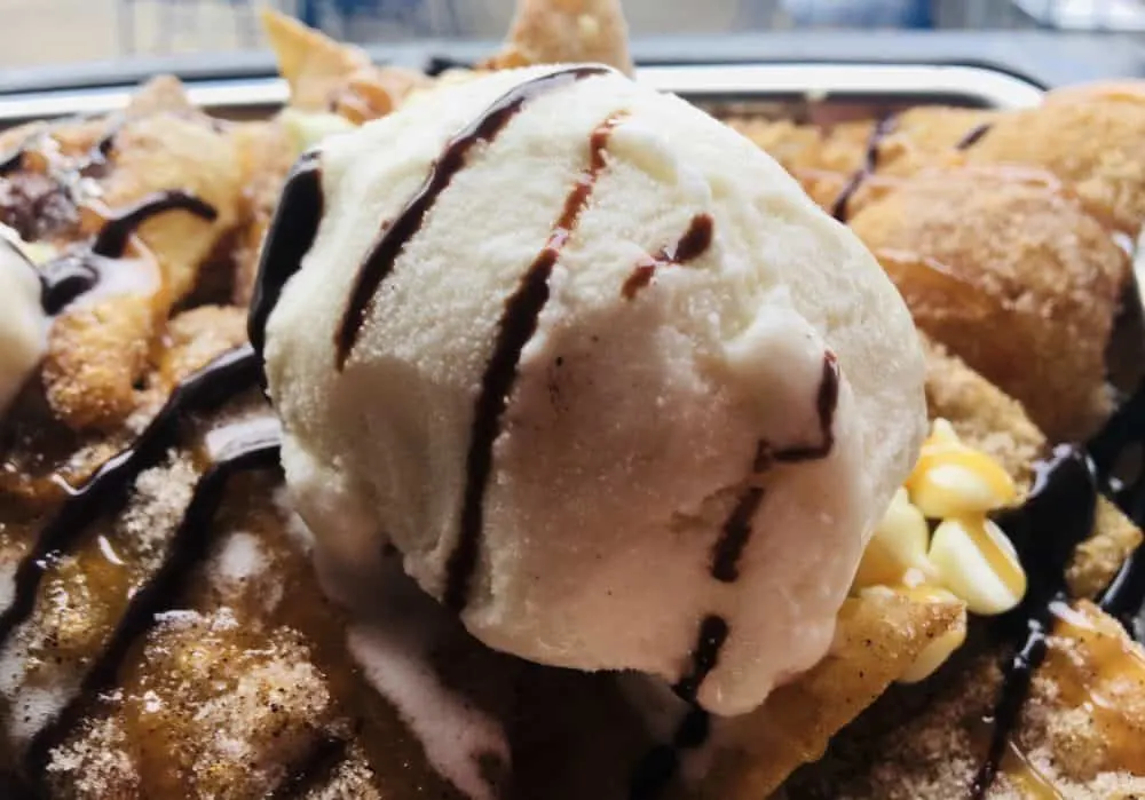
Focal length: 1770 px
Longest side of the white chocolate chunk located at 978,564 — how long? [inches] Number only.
0.4
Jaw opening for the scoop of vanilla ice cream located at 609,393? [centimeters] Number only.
5.8
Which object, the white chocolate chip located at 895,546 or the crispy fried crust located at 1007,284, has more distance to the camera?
crispy fried crust
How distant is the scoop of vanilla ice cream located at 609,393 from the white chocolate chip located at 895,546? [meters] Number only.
0.042
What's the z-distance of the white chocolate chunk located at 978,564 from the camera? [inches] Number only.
7.2
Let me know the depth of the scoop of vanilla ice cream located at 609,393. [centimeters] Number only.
15.2
